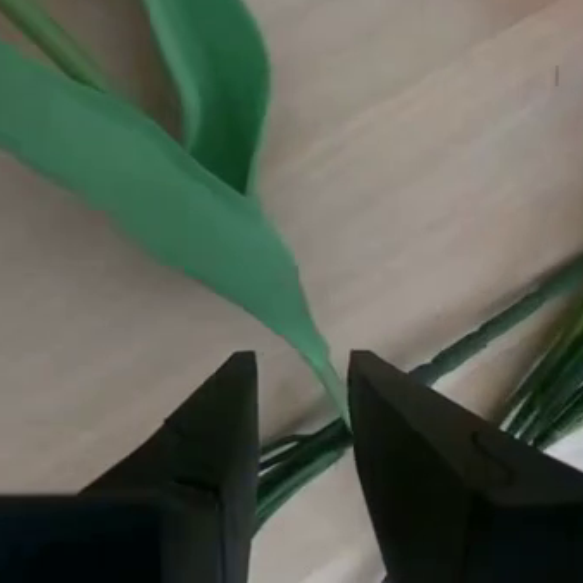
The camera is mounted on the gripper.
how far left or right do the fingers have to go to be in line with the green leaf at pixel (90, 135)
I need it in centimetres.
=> Maybe 3.2cm left.
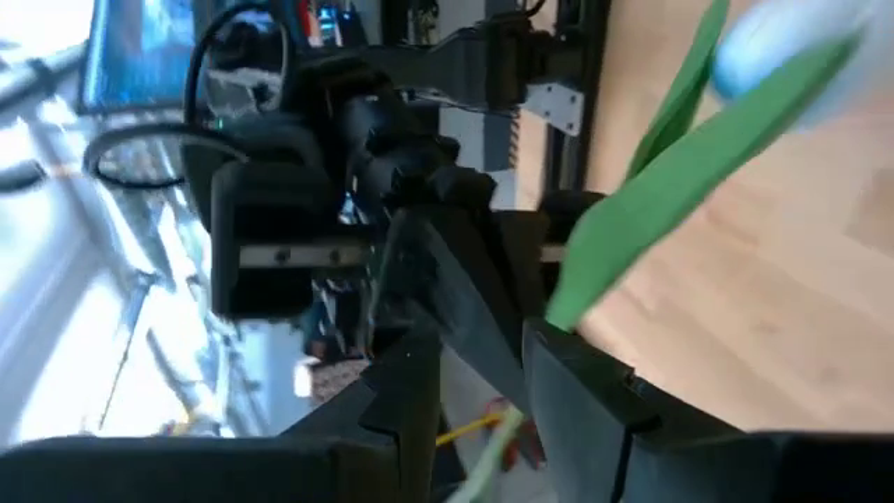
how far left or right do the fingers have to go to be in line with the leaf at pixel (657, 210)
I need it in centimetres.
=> Maybe 4.3cm right.
